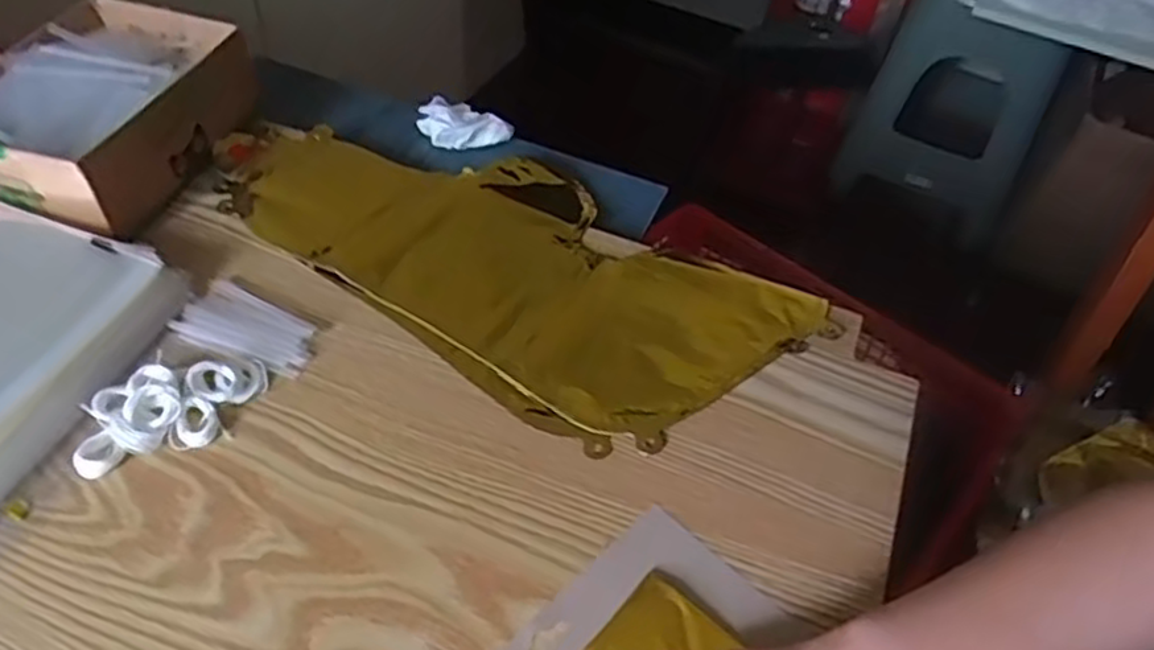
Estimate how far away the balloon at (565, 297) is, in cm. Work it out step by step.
Endpoints: (213, 148), (731, 391)
True size ≈ 39.1 cm
Size in the image = sqrt((731 - 213)^2 + (391 - 148)^2) = 572 px
Focal length ≈ 820 px
Depth = focal length * true size / size in the image = 820 * 39.1 / 572 = 56.1 cm
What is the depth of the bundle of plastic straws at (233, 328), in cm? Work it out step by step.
Endpoints: (188, 303), (307, 363)
True size ≈ 8.1 cm
Size in the image = sqrt((307 - 188)^2 + (363 - 303)^2) = 133 px
Depth = focal length * true size / size in the image = 820 * 8.1 / 133 = 49.9 cm
